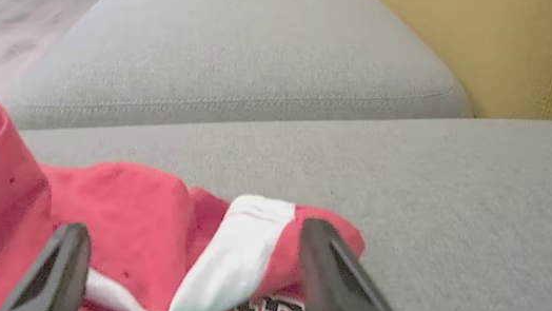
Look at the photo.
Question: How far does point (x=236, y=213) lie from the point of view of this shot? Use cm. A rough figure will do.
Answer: ~23cm

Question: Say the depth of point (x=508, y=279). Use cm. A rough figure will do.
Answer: ~26cm

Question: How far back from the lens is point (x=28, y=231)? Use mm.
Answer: ~180mm

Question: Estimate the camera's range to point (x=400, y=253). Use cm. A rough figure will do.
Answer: ~27cm

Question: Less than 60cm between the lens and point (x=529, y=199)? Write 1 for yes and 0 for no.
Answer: 1

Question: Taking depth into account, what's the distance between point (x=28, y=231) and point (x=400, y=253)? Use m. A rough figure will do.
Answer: ~0.18m

